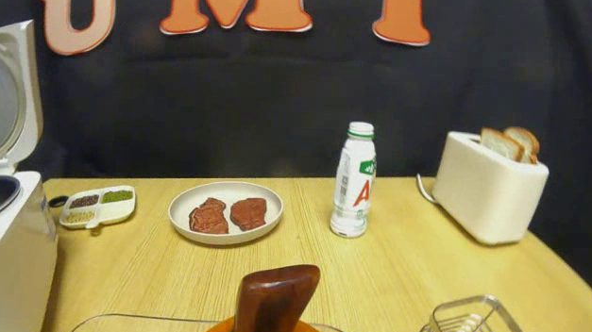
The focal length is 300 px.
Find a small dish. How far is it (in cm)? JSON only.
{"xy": [228, 190], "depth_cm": 62.4}
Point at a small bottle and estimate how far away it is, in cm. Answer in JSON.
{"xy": [358, 157], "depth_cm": 40.9}
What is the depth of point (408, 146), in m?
0.726
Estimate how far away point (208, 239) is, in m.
0.449
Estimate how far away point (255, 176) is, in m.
0.803
